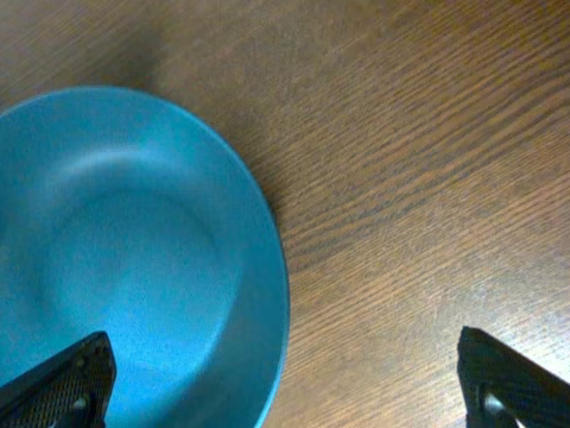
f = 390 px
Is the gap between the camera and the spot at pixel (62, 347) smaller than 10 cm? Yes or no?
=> No.
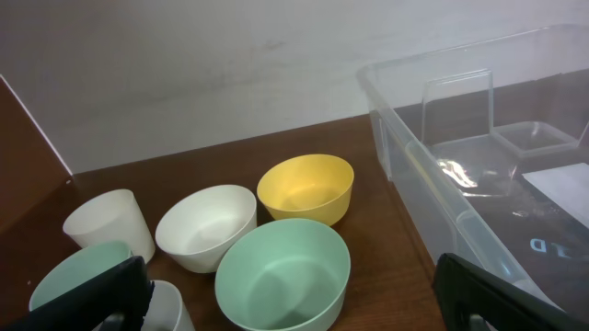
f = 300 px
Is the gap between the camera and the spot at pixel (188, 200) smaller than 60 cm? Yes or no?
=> Yes.
